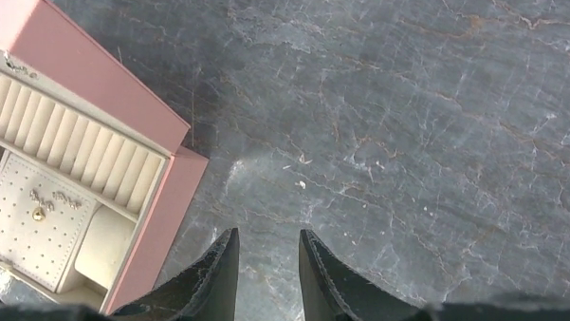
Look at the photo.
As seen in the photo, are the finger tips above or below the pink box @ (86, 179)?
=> below
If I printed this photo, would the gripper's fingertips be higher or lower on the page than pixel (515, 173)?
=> lower
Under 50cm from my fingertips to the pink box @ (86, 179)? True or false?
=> true
